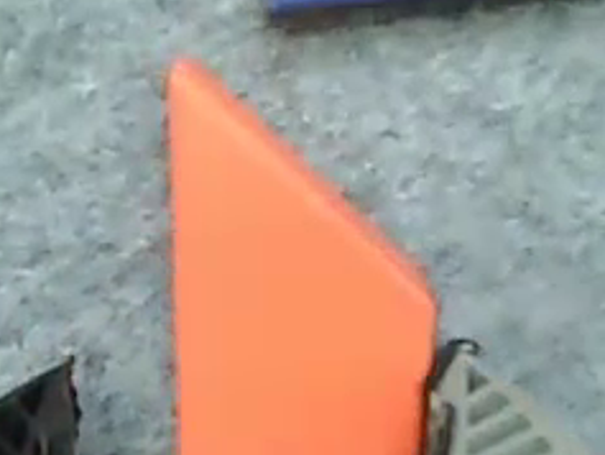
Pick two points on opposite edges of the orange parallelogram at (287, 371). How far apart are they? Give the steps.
Physical size ≈ 2.5 cm
Edge pixels: (178, 375), (428, 367)
Size in the image = √((428 − 178)² + (375 − 367)²) = 250 px
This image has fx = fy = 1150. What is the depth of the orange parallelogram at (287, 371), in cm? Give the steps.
Distance from the camera = focal length × physical size / size in the image = 1150 × 2.5 / 250 = 11.5 cm
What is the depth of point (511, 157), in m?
0.116
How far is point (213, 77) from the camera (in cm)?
11.1
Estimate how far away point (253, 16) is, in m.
0.111
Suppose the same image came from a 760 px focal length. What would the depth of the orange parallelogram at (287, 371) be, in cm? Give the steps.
Distance from the camera = focal length × physical size / size in the image = 760 × 2.5 / 250 = 7.6 cm
